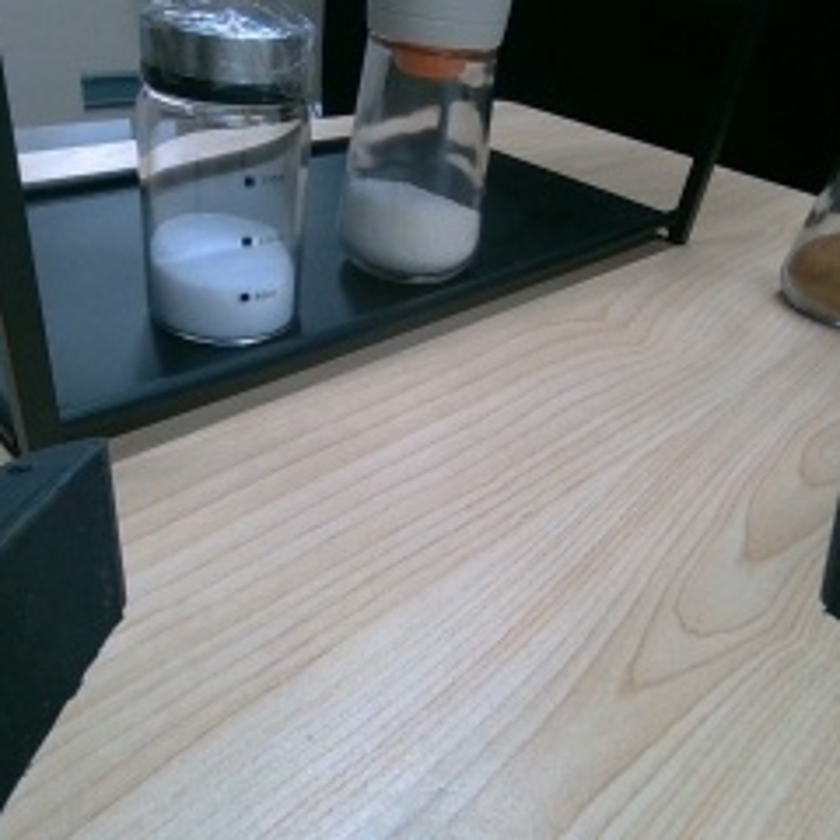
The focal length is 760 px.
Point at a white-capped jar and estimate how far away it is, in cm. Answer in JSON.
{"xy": [428, 141], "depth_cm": 37.4}
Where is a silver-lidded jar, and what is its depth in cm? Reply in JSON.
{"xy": [222, 173], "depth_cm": 30.0}
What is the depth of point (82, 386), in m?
0.31
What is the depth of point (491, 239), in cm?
49.0
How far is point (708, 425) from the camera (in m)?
0.36
